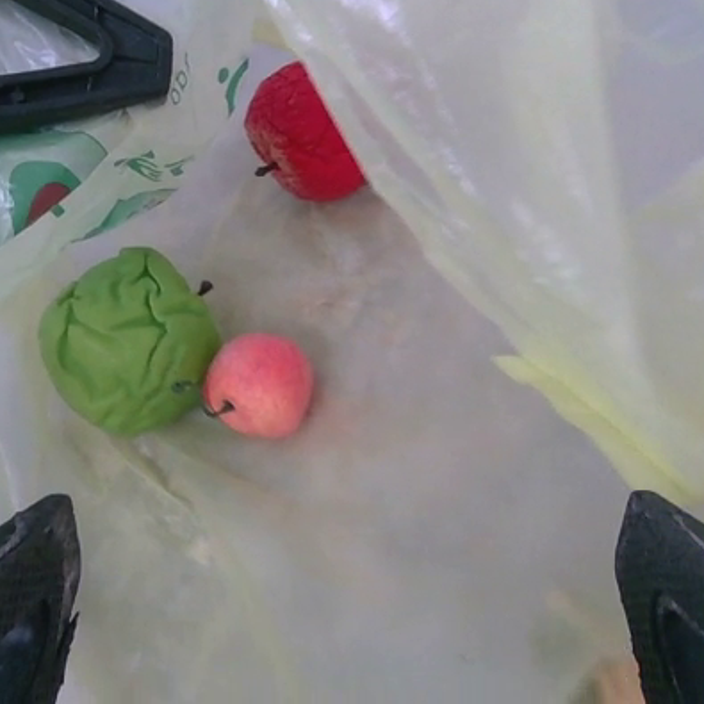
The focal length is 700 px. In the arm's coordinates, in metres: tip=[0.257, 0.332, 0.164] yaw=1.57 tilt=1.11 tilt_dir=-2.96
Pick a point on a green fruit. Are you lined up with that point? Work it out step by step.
Green fruit: pixel (127, 339)
Where the gripper would land if it went straight down: (517, 668)
Error right in the picture ≈ -0.118 m
Error up in the picture ≈ 0.104 m
Picture right, in the arm's axes = (cos(yaw), sin(yaw)) = (cos(1.57), sin(1.57)) = (0.001, 1.000)
Picture up, in the arm's axes = (-sin(yaw), cos(yaw)) = (-1.000, 0.001)
Move = error right × picture right + error up × picture up = -0.118 × (0.001, 1.000) + 0.104 × (-1.000, 0.001) = (-0.104, -0.118) m
Target = tip + move = (0.257, 0.332) + (-0.104, -0.118) = (0.153, 0.214) m
Length of the move = √((-0.104)² + (-0.118)²) = 0.157 m
Lined up (within 0.02 m)? 0.157 ≥ 0.02, so no
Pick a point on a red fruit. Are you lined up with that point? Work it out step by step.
Red fruit: pixel (302, 134)
Where the gripper would land if it went straight down: (517, 668)
Error right in the picture ≈ -0.058 m
Error up in the picture ≈ 0.205 m
Picture right, in the arm's axes = (cos(yaw), sin(yaw)) = (cos(1.57), sin(1.57)) = (0.001, 1.000)
Picture up, in the arm's axes = (-sin(yaw), cos(yaw)) = (-1.000, 0.001)
Move = error right × picture right + error up × picture up = -0.058 × (0.001, 1.000) + 0.205 × (-1.000, 0.001) = (-0.205, -0.058) m
Target = tip + move = (0.257, 0.332) + (-0.205, -0.058) = (0.052, 0.274) m
Length of the move = √((-0.205)² + (-0.058)²) = 0.213 m
Lined up (within 0.02 m)? 0.213 ≥ 0.02, so no
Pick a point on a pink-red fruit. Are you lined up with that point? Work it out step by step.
Pink-red fruit: pixel (259, 384)
Where the gripper would land if it went straight down: (517, 668)
Error right in the picture ≈ -0.077 m
Error up in the picture ≈ 0.093 m
Picture right, in the arm's axes = (cos(yaw), sin(yaw)) = (cos(1.57), sin(1.57)) = (0.001, 1.000)
Picture up, in the arm's axes = (-sin(yaw), cos(yaw)) = (-1.000, 0.001)
Move = error right × picture right + error up × picture up = -0.077 × (0.001, 1.000) + 0.093 × (-1.000, 0.001) = (-0.093, -0.077) m
Target = tip + move = (0.257, 0.332) + (-0.093, -0.077) = (0.164, 0.255) m
Length of the move = √((-0.093)² + (-0.077)²) = 0.121 m
Lined up (within 0.02 m)? 0.121 ≥ 0.02, so no
